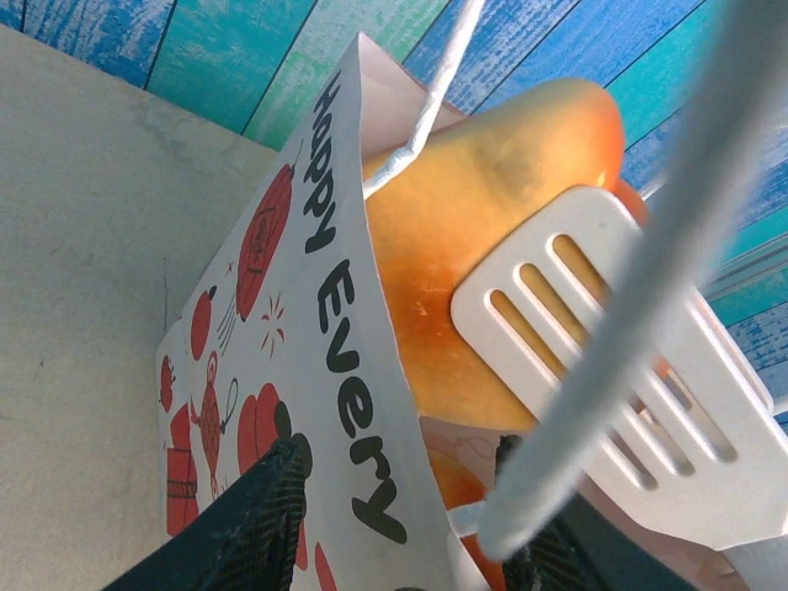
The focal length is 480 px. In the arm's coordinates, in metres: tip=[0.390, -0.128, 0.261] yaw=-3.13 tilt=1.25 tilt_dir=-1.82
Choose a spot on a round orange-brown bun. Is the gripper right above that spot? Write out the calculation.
Round orange-brown bun: pixel (490, 169)
Going straight down, the gripper lands at: (399, 462)
Error right in the picture: about 0.006 m
Error up in the picture: about 0.068 m
Picture right, in the arm's axes = (cos(yaw), sin(yaw)) = (cos(-3.13), sin(-3.13)) = (-1.000, -0.012)
Picture up, in the arm's axes = (-sin(yaw), cos(yaw)) = (0.012, -1.000)
Move = error right * picture right + error up * picture up = 0.006 * (-1.000, -0.012) + 0.068 * (0.012, -1.000) = (-0.005, -0.068) m
Goal = tip + move = (0.390, -0.128) + (-0.005, -0.068) = (0.385, -0.196) m
Distance to move = sqrt((-0.005)^2 + (-0.068)^2) = 0.068 m
Lined up (within 0.02 m)? 0.068 >= 0.02, so no
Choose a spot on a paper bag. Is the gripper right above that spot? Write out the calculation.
Paper bag: pixel (280, 350)
Going straight down, the gripper lands at: (399, 462)
Error right in the picture: about -0.011 m
Error up in the picture: about 0.044 m
Picture right, in the arm's axes = (cos(yaw), sin(yaw)) = (cos(-3.13), sin(-3.13)) = (-1.000, -0.012)
Picture up, in the arm's axes = (-sin(yaw), cos(yaw)) = (0.012, -1.000)
Move = error right * picture right + error up * picture up = -0.011 * (-1.000, -0.012) + 0.044 * (0.012, -1.000) = (0.012, -0.044) m
Goal = tip + move = (0.390, -0.128) + (0.012, -0.044) = (0.402, -0.172) m
Distance to move = sqrt(0.012^2 + (-0.044)^2) = 0.046 m
Lined up (within 0.02 m)? 0.046 >= 0.02, so no
